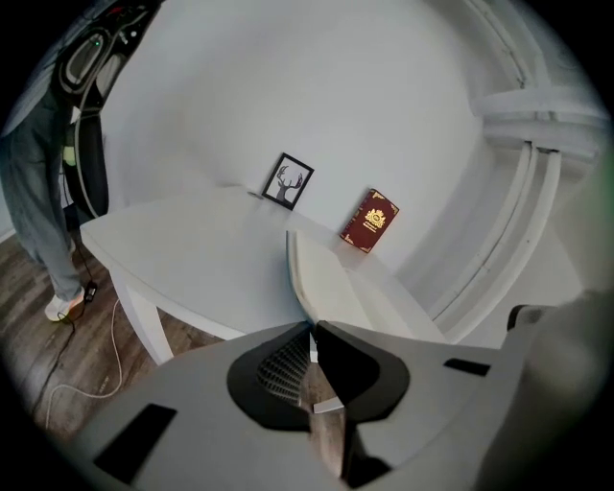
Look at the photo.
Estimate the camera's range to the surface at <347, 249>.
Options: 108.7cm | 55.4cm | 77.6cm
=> 55.4cm
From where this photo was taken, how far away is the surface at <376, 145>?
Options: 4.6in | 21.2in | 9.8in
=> 21.2in
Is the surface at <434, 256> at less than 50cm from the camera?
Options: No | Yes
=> No
